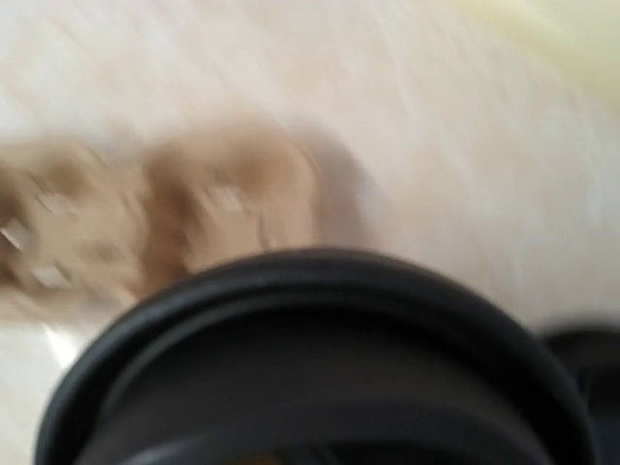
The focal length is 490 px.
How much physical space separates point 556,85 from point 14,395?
38.7cm

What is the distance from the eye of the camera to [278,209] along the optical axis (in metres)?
0.258

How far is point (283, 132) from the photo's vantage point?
290mm

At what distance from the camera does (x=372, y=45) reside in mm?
302

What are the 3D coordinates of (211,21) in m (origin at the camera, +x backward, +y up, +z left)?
(-0.311, 0.140, 0.062)

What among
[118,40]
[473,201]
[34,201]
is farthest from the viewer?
[118,40]

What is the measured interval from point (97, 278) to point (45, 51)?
7.35 inches

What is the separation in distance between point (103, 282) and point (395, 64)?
0.214 metres

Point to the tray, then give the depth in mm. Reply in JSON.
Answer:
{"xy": [146, 207], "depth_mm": 246}

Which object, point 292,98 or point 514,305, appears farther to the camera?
point 292,98

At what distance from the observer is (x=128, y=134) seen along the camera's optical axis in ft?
0.961

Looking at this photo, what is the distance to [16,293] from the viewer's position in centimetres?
24.2

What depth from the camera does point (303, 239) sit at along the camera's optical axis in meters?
0.247

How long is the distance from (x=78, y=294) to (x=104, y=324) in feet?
0.115

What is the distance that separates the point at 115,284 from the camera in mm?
234

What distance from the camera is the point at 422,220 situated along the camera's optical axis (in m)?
0.274

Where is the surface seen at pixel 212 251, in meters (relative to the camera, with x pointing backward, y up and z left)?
(-0.273, -0.010, 0.052)
